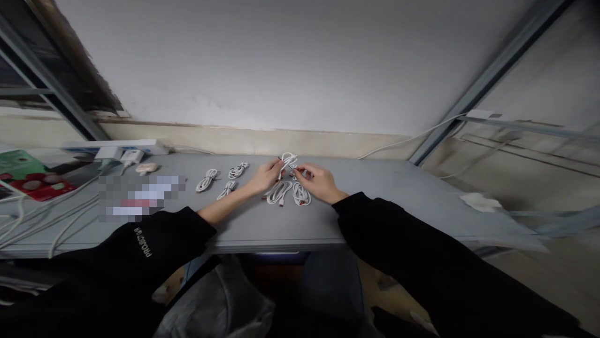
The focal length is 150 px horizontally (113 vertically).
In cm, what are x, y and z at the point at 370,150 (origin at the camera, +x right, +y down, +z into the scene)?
(27.3, -9.5, 60.5)

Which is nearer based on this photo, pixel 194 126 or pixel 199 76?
pixel 199 76

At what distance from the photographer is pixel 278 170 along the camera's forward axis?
300 millimetres

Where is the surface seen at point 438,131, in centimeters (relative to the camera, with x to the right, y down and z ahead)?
(47.3, -16.9, 55.2)

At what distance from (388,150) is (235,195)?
1.992 ft

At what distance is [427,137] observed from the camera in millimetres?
582

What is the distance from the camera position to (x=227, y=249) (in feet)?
0.78

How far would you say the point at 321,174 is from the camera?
0.30 meters

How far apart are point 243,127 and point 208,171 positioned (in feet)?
0.73

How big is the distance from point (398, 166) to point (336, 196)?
0.45 metres

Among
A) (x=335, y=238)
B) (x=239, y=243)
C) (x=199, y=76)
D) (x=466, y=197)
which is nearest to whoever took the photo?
(x=239, y=243)

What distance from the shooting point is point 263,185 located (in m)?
0.27

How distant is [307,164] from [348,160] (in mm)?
363

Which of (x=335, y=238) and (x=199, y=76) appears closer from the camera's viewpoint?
(x=335, y=238)

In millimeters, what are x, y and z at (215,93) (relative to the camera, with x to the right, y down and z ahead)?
(-245, -288, 411)

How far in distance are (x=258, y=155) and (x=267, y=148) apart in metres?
0.06

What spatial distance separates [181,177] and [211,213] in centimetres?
22.3

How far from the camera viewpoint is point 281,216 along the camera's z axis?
0.981 feet

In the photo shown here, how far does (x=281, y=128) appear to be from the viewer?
0.50 m

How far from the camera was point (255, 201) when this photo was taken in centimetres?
32.4

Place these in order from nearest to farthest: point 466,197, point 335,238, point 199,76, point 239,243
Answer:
point 239,243 < point 335,238 < point 199,76 < point 466,197

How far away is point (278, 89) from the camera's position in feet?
1.42
